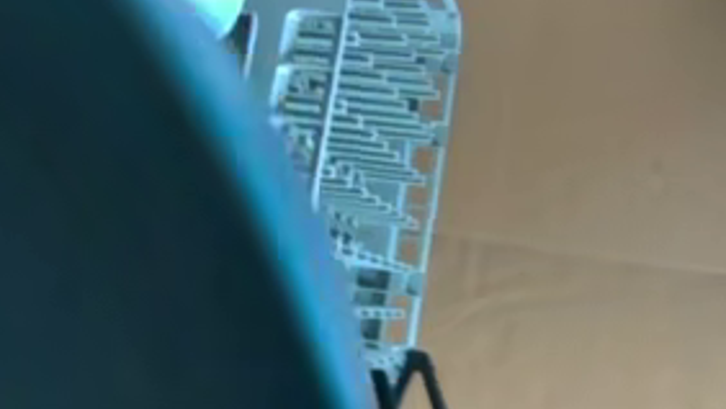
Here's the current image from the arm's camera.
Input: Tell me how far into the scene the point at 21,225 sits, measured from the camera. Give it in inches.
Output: 4.8 in
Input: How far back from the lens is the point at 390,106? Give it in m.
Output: 0.997 m
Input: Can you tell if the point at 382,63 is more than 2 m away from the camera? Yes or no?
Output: No
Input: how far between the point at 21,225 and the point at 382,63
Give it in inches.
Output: 34.4 in
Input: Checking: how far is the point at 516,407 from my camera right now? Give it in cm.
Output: 109.8 cm
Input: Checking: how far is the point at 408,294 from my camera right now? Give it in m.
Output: 1.038 m
